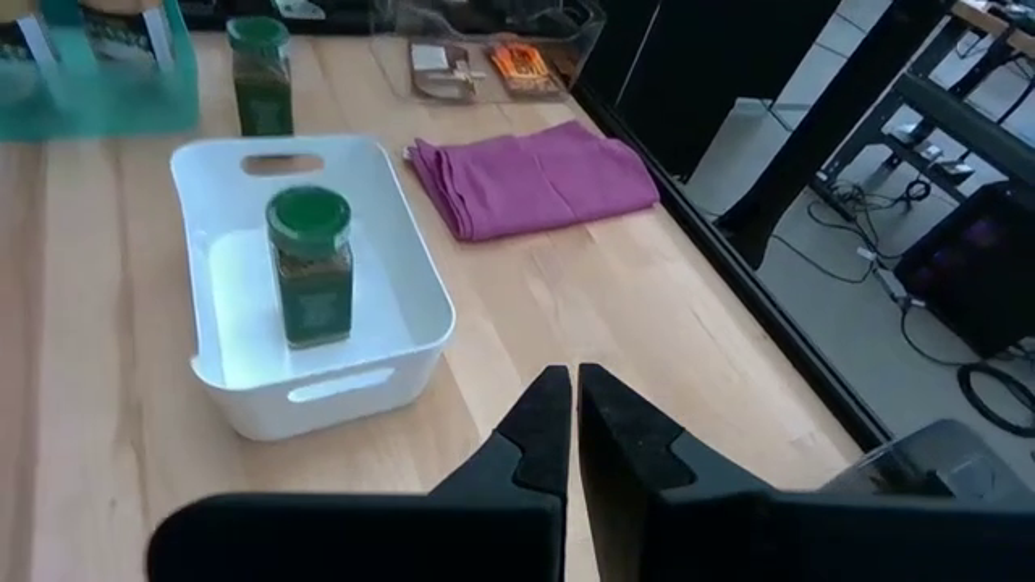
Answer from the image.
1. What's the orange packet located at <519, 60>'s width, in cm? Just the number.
5.1
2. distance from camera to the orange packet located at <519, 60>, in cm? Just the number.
58.2
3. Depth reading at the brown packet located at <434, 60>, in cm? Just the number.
56.2
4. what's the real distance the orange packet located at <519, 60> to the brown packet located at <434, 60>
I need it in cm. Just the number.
9.5
